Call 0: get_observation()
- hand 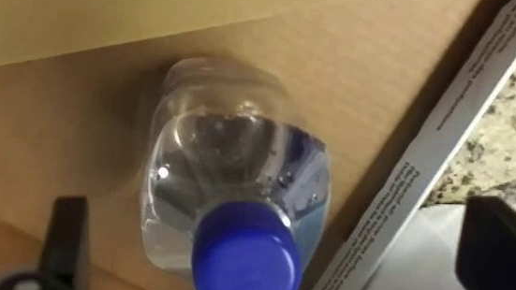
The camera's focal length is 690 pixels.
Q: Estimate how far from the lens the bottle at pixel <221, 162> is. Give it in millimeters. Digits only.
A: 224
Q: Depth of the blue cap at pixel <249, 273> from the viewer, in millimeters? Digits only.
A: 187
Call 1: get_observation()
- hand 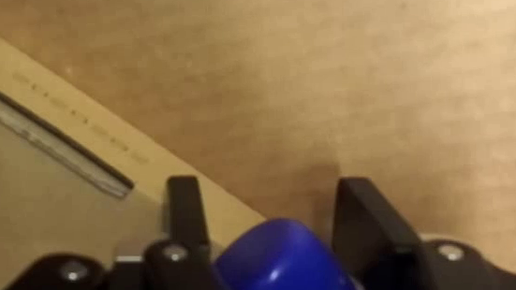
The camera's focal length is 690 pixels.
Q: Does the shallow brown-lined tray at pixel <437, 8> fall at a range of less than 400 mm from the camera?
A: Yes
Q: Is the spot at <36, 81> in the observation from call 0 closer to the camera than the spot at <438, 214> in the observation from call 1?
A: No
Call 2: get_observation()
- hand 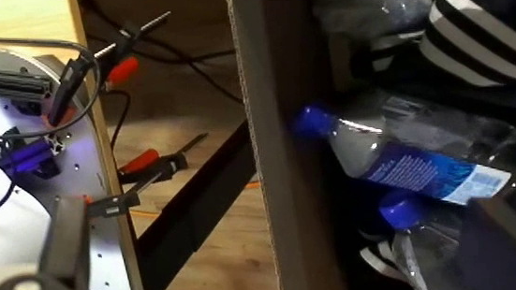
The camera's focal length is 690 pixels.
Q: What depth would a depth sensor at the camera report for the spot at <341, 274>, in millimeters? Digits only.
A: 696
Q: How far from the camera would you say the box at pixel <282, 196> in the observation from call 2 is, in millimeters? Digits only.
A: 560
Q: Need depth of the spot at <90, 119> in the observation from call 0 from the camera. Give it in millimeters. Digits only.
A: 351
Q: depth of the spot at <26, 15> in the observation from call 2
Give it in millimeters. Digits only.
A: 742
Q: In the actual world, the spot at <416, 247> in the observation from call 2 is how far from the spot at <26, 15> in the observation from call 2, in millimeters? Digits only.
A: 475
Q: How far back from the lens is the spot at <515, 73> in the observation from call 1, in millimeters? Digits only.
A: 177
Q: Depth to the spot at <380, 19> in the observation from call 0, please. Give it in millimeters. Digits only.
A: 354
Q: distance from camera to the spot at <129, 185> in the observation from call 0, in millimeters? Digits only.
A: 364
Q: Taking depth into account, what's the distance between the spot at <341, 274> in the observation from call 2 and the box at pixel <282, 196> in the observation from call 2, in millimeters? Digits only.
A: 174
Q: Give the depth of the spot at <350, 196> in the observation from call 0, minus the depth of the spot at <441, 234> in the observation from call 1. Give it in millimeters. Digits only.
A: 185
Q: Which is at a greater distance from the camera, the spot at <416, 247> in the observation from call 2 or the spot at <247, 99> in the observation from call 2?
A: spot at <416, 247> in the observation from call 2
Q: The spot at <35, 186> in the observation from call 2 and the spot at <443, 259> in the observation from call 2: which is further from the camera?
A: spot at <35, 186> in the observation from call 2
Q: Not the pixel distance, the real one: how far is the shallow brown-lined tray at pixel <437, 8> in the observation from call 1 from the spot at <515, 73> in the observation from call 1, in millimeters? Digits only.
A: 25
